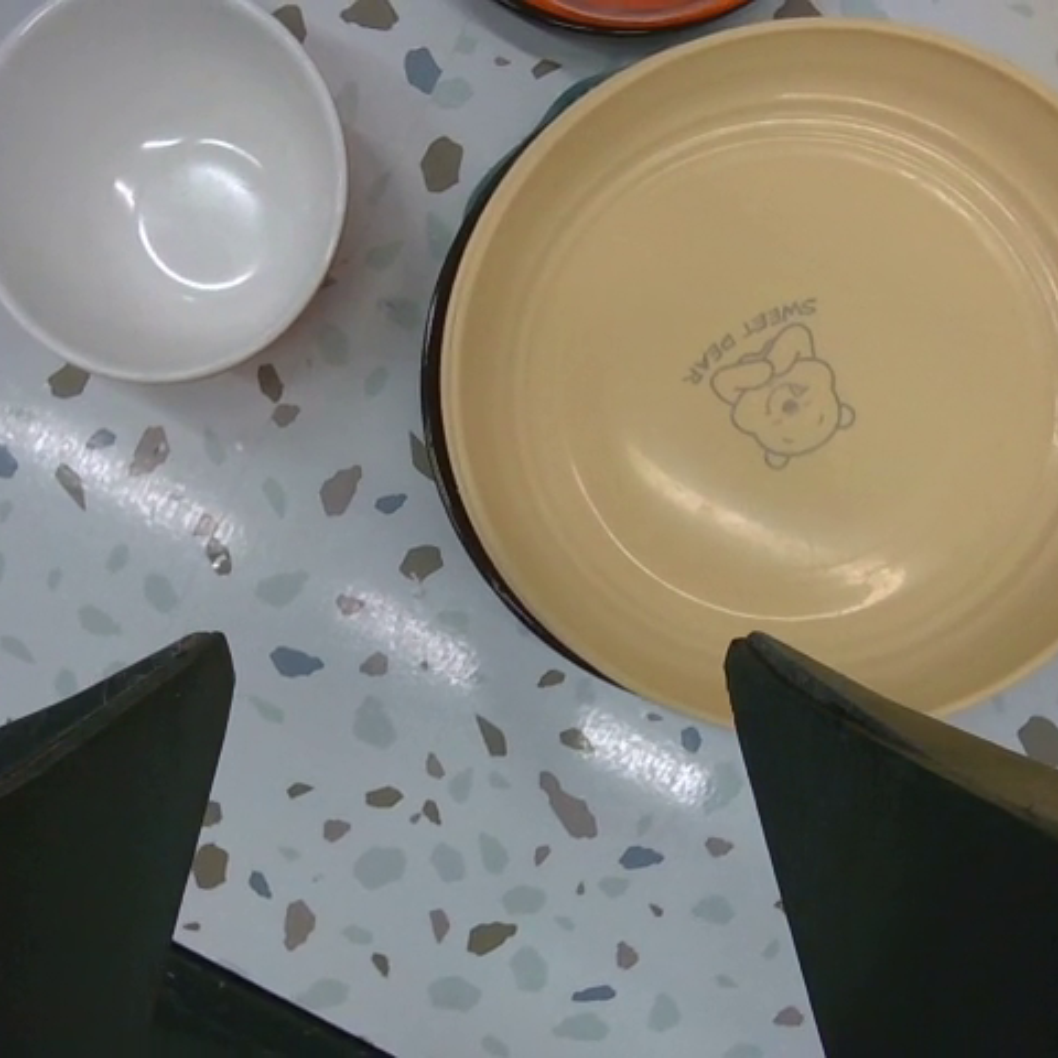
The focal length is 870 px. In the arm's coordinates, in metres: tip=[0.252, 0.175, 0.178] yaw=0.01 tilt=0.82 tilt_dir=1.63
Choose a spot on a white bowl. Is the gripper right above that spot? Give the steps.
White bowl: pixel (153, 159)
Where the gripper would land: (497, 583)
Error right in the image: about -0.125 m
Error up in the image: about 0.145 m
Image right, in the arm's axes = (cos(yaw), sin(yaw)) = (cos(0.01), sin(0.01)) = (1.000, 0.010)
Image up, in the arm's axes = (-sin(yaw), cos(yaw)) = (-0.010, 1.000)
Move = error right * image right + error up * image up = -0.125 * (1.000, 0.010) + 0.145 * (-0.010, 1.000) = (-0.126, 0.144) m
Target = tip + move = (0.252, 0.175) + (-0.126, 0.144) = (0.126, 0.319) m
Length of the move = sqrt((-0.126)^2 + 0.144^2) = 0.191 m
Lined up (within 0.02 m)? 0.191 >= 0.02, so no
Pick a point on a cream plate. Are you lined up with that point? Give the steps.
Cream plate: pixel (805, 362)
Where the gripper would land: (497, 583)
Error right in the image: about 0.092 m
Error up in the image: about 0.066 m
Image right, in the arm's axes = (cos(yaw), sin(yaw)) = (cos(0.01), sin(0.01)) = (1.000, 0.010)
Image up, in the arm's axes = (-sin(yaw), cos(yaw)) = (-0.010, 1.000)
Move = error right * image right + error up * image up = 0.092 * (1.000, 0.010) + 0.066 * (-0.010, 1.000) = (0.091, 0.067) m
Target = tip + move = (0.252, 0.175) + (0.091, 0.067) = (0.343, 0.242) m
Length of the move = sqrt(0.091^2 + 0.067^2) = 0.113 m
Lined up (within 0.02 m)? 0.113 >= 0.02, so no
